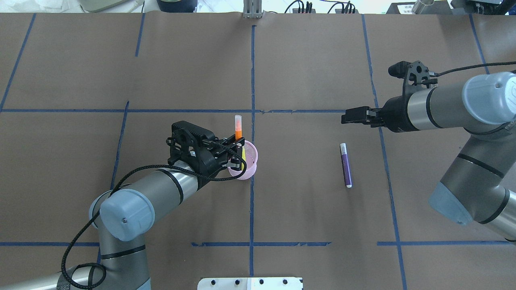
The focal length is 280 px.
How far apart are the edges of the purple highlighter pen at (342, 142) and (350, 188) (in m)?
0.138
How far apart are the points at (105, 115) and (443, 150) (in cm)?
105.2
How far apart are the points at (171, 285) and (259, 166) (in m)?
0.389
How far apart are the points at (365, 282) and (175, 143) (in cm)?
59.7
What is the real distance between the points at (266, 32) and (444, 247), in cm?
86.8
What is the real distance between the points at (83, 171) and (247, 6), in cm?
75.4
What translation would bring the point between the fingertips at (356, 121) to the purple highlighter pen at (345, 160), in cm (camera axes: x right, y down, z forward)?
1.2, 10.6, 13.0
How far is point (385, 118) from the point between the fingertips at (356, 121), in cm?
12.9
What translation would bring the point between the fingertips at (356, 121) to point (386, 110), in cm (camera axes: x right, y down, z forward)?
1.5, -1.0, -13.1
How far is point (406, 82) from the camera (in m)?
0.541
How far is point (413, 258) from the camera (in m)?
0.749
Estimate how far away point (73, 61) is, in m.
0.958
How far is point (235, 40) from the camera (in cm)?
99.3
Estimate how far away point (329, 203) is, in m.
0.795
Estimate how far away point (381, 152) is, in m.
0.856
